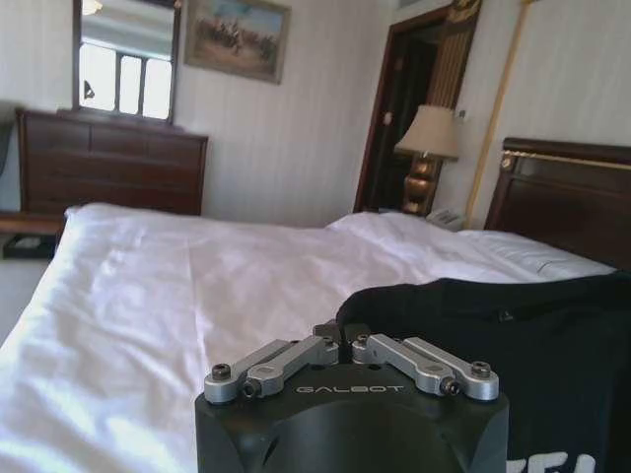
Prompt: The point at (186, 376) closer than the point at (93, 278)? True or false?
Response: true

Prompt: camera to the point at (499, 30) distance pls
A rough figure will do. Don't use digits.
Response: eight feet

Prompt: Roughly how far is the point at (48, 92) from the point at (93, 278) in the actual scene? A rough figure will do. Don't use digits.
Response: nine feet

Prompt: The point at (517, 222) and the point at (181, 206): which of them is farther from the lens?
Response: the point at (181, 206)

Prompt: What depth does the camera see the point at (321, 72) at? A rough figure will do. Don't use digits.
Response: eleven feet

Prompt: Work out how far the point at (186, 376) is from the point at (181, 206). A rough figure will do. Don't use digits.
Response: eight feet

